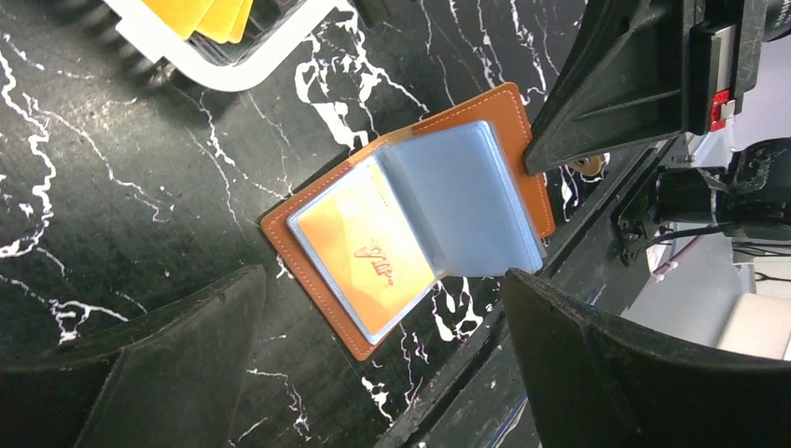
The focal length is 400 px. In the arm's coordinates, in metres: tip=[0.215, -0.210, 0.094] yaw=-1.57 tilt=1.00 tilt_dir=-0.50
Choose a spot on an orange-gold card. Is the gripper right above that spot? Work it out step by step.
Orange-gold card: at (350, 226)
Where the gripper would land: (296, 256)
Offset right in the image ≈ 0.027 m
Offset up in the image ≈ 0.015 m
Image right, in the arm's axes = (cos(yaw), sin(yaw)) = (cos(-1.57), sin(-1.57)) = (0.001, -1.000)
Image up, in the arm's axes = (-sin(yaw), cos(yaw)) = (1.000, 0.001)
Move = offset right × image right + offset up × image up = 0.027 × (0.001, -1.000) + 0.015 × (1.000, 0.001) = (0.015, -0.027) m
Goal = tip + move = (0.215, -0.210) + (0.015, -0.027) = (0.230, -0.237) m
Distance to move = √(0.015² + (-0.027)²) = 0.031 m
Lined up (within 0.02 m)? 0.031 ≥ 0.02, so no
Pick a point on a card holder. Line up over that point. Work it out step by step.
Card holder: at (495, 107)
Where the gripper would land: (296, 256)
Offset right in the image ≈ 0.087 m
Offset up in the image ≈ 0.078 m
Image right, in the arm's axes = (cos(yaw), sin(yaw)) = (cos(-1.57), sin(-1.57)) = (0.001, -1.000)
Image up, in the arm's axes = (-sin(yaw), cos(yaw)) = (1.000, 0.001)
Move = offset right × image right + offset up × image up = 0.087 × (0.001, -1.000) + 0.078 × (1.000, 0.001) = (0.078, -0.087) m
Goal = tip + move = (0.215, -0.210) + (0.078, -0.087) = (0.293, -0.297) m
Distance to move = √(0.078² + (-0.087)²) = 0.117 m
Lined up before the move (within 0.02 m)? 0.117 ≥ 0.02, so no
